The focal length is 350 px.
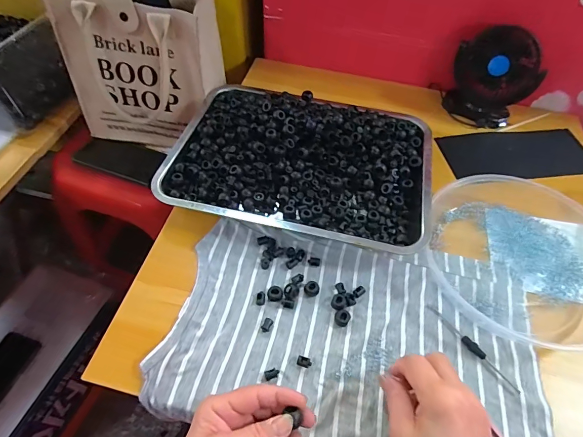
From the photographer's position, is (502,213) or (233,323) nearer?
(233,323)

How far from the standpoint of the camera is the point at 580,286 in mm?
418

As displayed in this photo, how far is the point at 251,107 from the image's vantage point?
523 millimetres

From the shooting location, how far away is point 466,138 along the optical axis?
58.0 centimetres

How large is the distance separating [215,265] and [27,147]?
42.8 centimetres

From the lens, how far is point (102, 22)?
0.50 meters

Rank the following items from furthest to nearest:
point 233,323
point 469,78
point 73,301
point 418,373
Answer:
point 73,301 → point 469,78 → point 233,323 → point 418,373

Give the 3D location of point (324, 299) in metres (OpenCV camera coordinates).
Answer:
(0.037, 0.092, 0.404)

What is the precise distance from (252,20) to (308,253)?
482 millimetres

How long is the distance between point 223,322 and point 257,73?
1.533 feet

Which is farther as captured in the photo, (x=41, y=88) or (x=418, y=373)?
(x=41, y=88)

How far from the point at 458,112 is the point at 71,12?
61.3 centimetres

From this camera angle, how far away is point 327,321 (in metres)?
0.39

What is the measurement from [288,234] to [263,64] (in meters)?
0.38

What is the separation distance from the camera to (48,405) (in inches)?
25.55

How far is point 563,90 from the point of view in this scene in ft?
1.98

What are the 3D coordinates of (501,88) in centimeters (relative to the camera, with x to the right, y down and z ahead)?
(32.8, -20.4, 55.3)

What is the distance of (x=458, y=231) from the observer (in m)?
0.46

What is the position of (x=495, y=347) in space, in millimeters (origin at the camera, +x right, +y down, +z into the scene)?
(219, 139, 379)

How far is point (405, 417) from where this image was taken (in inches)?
11.40

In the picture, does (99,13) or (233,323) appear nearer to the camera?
(233,323)

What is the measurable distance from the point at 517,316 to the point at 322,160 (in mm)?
299

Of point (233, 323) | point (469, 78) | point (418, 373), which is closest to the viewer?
point (418, 373)
